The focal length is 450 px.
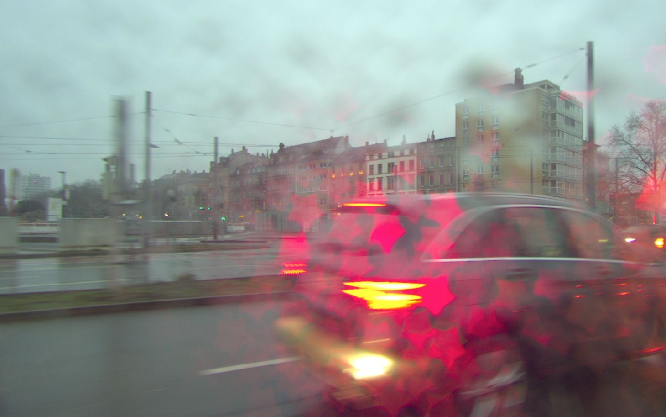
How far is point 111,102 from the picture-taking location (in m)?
8.06

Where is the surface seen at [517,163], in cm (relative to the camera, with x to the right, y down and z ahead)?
(3093, -718, 7350)

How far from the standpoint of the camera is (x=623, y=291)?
138 inches

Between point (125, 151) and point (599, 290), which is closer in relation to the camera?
point (599, 290)

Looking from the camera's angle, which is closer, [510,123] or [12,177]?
[12,177]

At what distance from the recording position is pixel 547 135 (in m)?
74.5

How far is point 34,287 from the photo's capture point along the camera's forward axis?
8602 mm

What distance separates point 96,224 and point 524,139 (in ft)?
226

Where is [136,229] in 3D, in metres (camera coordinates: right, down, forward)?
(-7.82, 0.81, 18.39)

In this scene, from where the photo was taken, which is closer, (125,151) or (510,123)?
(125,151)

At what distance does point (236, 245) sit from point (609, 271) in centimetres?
1877

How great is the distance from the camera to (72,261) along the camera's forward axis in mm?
18399

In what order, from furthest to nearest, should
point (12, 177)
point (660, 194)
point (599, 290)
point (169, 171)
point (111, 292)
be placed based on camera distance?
point (169, 171)
point (12, 177)
point (660, 194)
point (111, 292)
point (599, 290)

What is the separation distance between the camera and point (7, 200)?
21162 millimetres

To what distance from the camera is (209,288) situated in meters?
7.95

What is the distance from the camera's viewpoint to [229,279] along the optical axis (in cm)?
882

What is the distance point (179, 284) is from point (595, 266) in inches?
282

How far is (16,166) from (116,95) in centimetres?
1739

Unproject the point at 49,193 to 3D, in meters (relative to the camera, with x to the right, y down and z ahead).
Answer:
(-31.44, -1.58, 51.89)

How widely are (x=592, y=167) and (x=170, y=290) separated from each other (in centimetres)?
1351

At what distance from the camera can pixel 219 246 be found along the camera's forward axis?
19.8m

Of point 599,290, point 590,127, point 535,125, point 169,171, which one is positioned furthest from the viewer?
point 535,125

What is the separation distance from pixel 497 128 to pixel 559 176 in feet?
42.7
